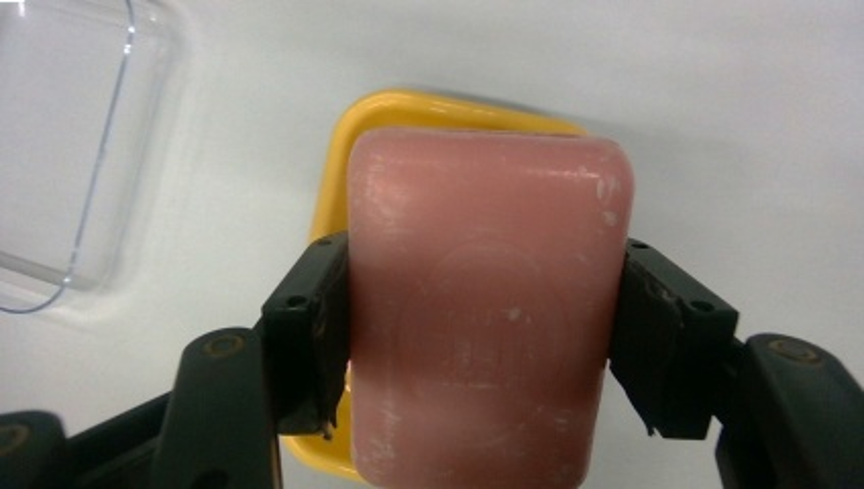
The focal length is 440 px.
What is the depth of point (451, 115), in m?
0.14
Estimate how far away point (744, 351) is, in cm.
6.2
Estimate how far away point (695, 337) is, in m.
0.06
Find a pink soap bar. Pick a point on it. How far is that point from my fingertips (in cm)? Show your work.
Where the fingertips would meet: at (466, 270), depth ≈ 11.2 cm
Pink soap bar: at (490, 210), depth ≈ 6.9 cm
Ahead = object depth − fingertip depth = 6.9 − 11.2 = -4.3 cm
Right of the fingertips ≈ 0.0 cm
Down from the fingertips ≈ -1.2 cm
Straight-line distance = √(ahead² + right² + down²) = √((-4.3)² + 0.0² + (-1.2)²) = 4.5 cm
